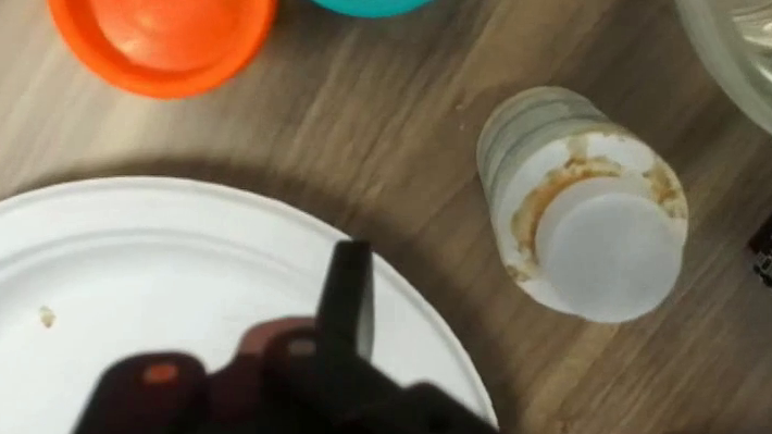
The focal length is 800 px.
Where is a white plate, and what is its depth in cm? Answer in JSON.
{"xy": [108, 269], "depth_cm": 24.8}
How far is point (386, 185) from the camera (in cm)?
24.8
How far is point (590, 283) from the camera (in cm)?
15.4
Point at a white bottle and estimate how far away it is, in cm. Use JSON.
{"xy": [586, 198], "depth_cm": 15.4}
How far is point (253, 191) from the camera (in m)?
0.247
